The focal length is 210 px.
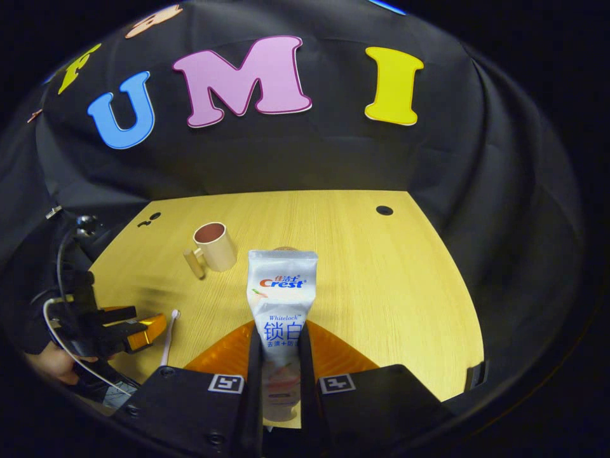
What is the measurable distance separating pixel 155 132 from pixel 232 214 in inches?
18.11

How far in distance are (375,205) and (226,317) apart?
0.583 meters

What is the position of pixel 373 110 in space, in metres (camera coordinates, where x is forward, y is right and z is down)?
(0.492, 0.217, -0.399)

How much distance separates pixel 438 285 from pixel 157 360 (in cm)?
61.4

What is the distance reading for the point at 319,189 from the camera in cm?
74.8

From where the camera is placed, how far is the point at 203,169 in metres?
0.663

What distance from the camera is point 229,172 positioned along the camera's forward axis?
685 mm

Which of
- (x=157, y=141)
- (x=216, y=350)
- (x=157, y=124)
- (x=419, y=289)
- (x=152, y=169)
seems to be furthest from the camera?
(x=152, y=169)

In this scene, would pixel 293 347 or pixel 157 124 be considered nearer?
pixel 293 347

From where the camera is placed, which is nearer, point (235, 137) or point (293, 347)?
point (293, 347)

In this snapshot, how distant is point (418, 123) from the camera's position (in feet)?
1.619

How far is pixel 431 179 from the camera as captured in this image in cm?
66.0

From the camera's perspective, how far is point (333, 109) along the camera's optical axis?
505 millimetres

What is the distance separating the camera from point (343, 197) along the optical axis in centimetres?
71.2

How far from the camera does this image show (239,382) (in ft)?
0.187

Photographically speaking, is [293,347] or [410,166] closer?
[293,347]

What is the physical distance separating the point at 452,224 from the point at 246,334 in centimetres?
85.2

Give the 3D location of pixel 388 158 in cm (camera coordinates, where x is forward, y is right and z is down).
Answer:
(62.6, 29.3, -27.1)

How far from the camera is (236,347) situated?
0.094 metres

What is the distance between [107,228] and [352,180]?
48.02 inches

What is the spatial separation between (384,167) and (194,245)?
2.232 feet

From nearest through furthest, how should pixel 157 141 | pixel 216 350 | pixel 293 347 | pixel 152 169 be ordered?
pixel 216 350 → pixel 293 347 → pixel 157 141 → pixel 152 169

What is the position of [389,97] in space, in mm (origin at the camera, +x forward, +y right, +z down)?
(444, 267, -438)
